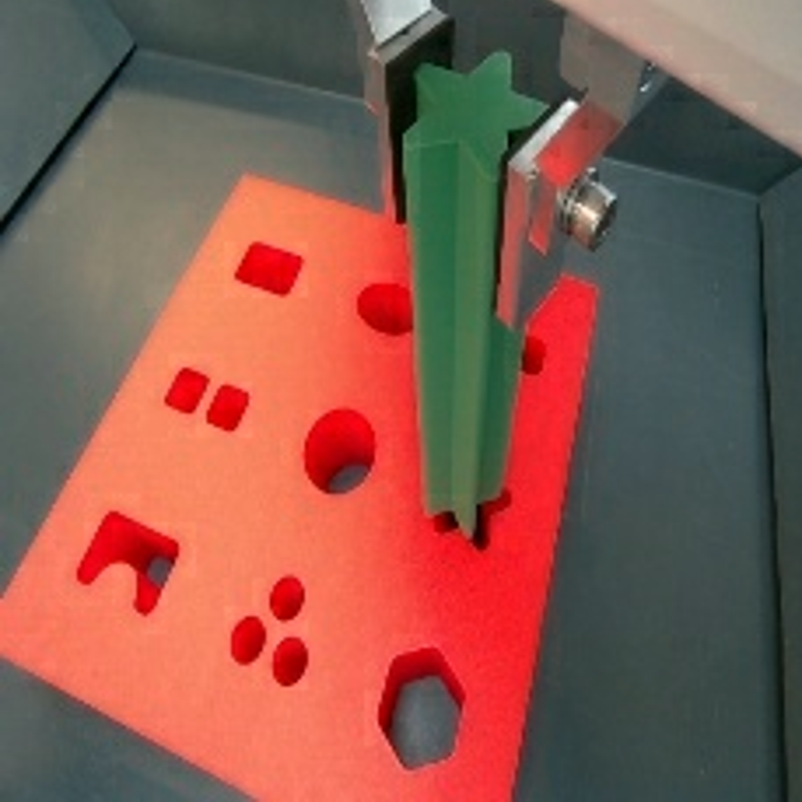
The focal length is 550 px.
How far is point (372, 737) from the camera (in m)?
0.217
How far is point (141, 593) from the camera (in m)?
0.245
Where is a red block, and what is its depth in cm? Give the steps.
Position in the image: (257, 597)
Endpoints: (95, 433), (547, 584)
Apparent size = √((547 - 95)² + (584 - 433)²) = 477 px
True size ≈ 22.9 cm
Depth = focal length × true size / apparent size = 550 × 22.9 / 477 = 26.4 cm
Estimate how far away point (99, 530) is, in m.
0.255
